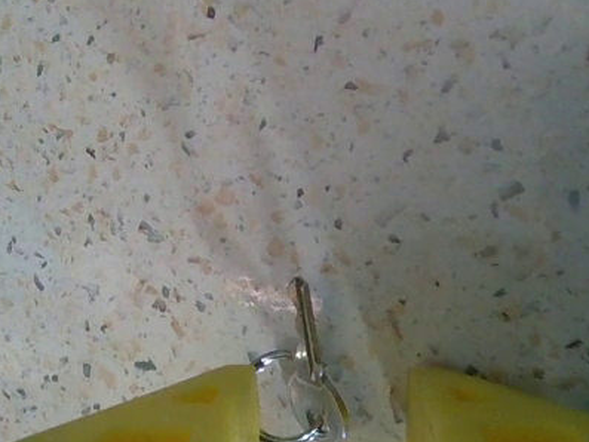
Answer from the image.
depth at the small silvery metal key @ [304, 328] (centimeters):
10.2
distance to the point at [49, 57] minus distance to the point at [474, 79] (centimeters):
4.1
foreground pick, the point at [166, 273] vs the point at [552, 266]:
point at [552, 266]
the point at [80, 301] range from camera (centimeters):
13.0
the point at [8, 266] depth estimate (centimeters):
14.1
the point at [135, 324] z distance from camera (centimeters):
12.3
line length the point at [474, 79] to the small silvery metal key @ [304, 328] (centimeters):
5.0
